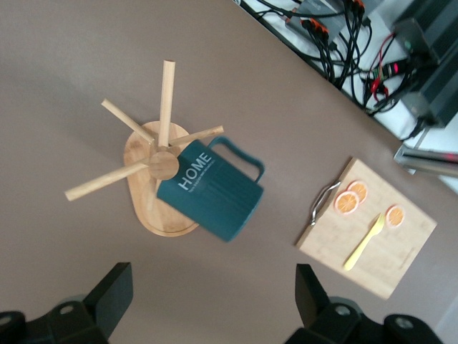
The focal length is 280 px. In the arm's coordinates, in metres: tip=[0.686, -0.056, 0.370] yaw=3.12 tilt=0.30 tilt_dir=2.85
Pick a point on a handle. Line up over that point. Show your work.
Handle: at (222, 140)
Spot straight below the gripper: (184, 213)
Offset right in the image ≈ 0.104 m
Offset up in the image ≈ 0.067 m
Image right, in the arm's axes = (cos(yaw), sin(yaw)) = (cos(3.12), sin(3.12)) = (-1.000, 0.022)
Image up, in the arm's axes = (-sin(yaw), cos(yaw)) = (-0.022, -1.000)
Move = offset right × image right + offset up × image up = 0.104 × (-1.000, 0.022) + 0.067 × (-0.022, -1.000) = (-0.105, -0.065) m
Goal = tip + move = (0.686, -0.056) + (-0.105, -0.065) = (0.581, -0.121) m
Distance to move = √((-0.105)² + (-0.065)²) = 0.123 m
Lined up before the move (within 0.02 m)? 0.123 ≥ 0.02, so no
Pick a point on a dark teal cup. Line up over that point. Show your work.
Dark teal cup: at (210, 191)
Spot straight below the gripper: (184, 213)
Offset right in the image ≈ 0.025 m
Offset up in the image ≈ 0.026 m
Image right, in the arm's axes = (cos(yaw), sin(yaw)) = (cos(3.12), sin(3.12)) = (-1.000, 0.022)
Image up, in the arm's axes = (-sin(yaw), cos(yaw)) = (-0.022, -1.000)
Move = offset right × image right + offset up × image up = 0.025 × (-1.000, 0.022) + 0.026 × (-0.022, -1.000) = (-0.026, -0.025) m
Goal = tip + move = (0.686, -0.056) + (-0.026, -0.025) = (0.660, -0.081) m
Distance to move = √((-0.026)² + (-0.025)²) = 0.036 m
Lined up before the move (within 0.02 m)? 0.036 ≥ 0.02, so no
